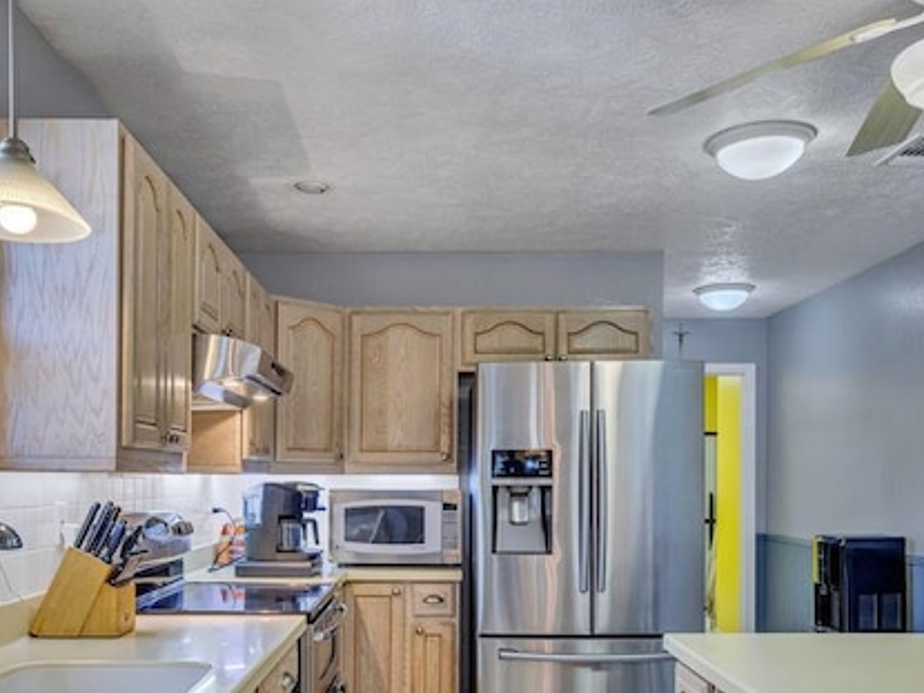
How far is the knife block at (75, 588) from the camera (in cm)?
196.7
